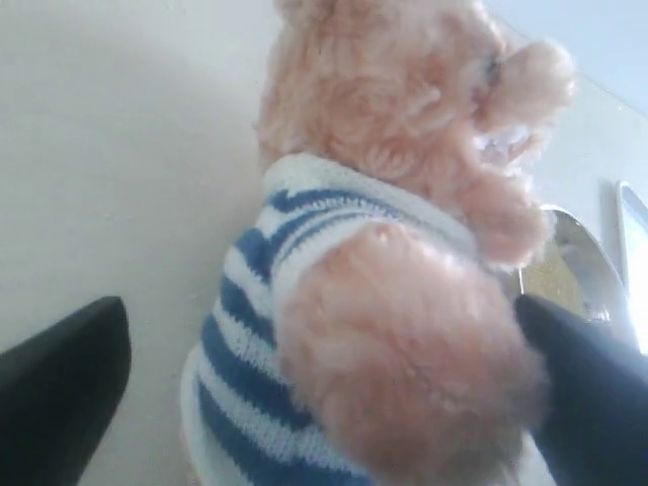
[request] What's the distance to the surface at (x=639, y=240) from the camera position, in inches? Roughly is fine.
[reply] 23 in.
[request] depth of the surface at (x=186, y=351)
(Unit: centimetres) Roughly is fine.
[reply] 21 cm.
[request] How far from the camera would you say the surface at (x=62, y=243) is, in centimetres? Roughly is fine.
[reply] 19 cm.
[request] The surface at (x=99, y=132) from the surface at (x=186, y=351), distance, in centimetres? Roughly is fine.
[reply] 10 cm.
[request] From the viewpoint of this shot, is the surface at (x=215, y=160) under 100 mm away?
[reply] No.
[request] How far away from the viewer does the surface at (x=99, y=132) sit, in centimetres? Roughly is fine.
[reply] 22 cm.
